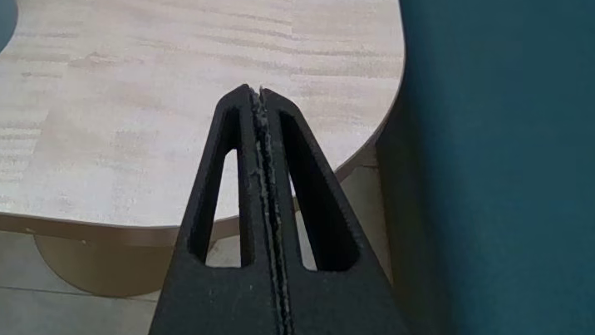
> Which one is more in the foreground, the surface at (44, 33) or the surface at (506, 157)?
The surface at (44, 33), by the look of it.
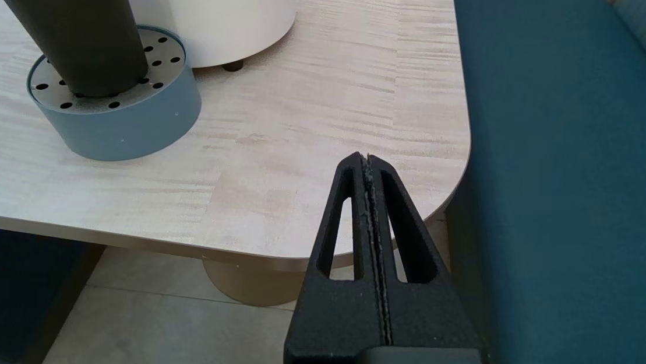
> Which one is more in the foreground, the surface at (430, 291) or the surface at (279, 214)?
The surface at (430, 291), by the look of it.
